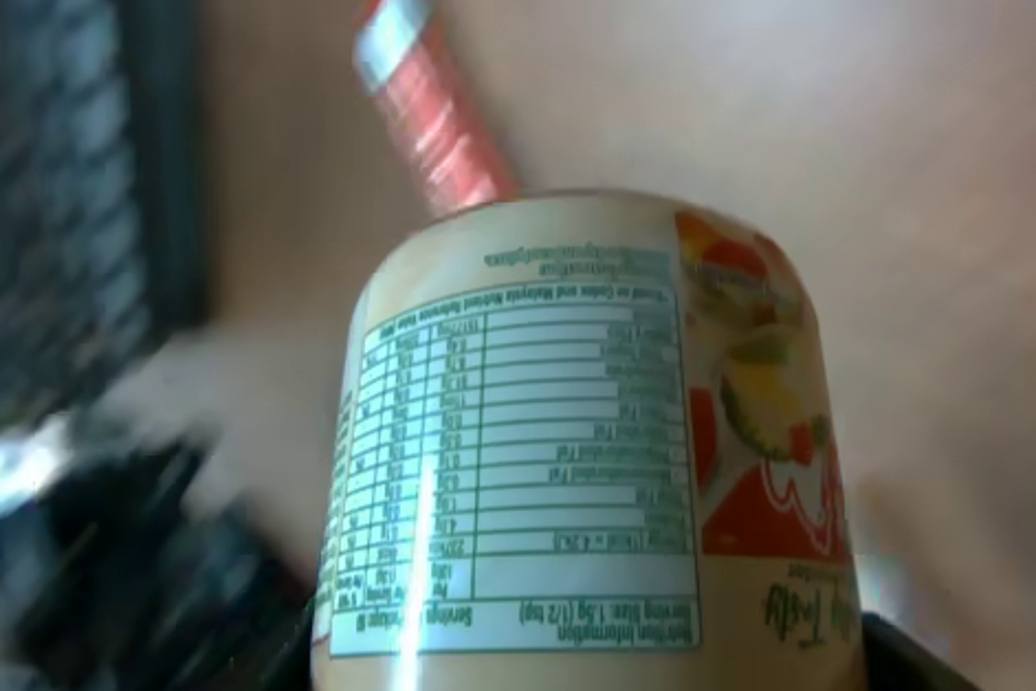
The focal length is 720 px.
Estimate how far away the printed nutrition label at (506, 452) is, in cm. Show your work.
True span ≈ 3.6 cm
Edge pixels: (503, 290), (511, 650)
Apparent span = √((511 − 503)² + (650 − 290)²) = 360 px
Depth = focal length × true span ÷ apparent span = 720 × 3.6 ÷ 360 = 7.2 cm
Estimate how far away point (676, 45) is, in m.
0.192
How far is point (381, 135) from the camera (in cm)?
29.7
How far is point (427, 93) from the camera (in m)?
0.253
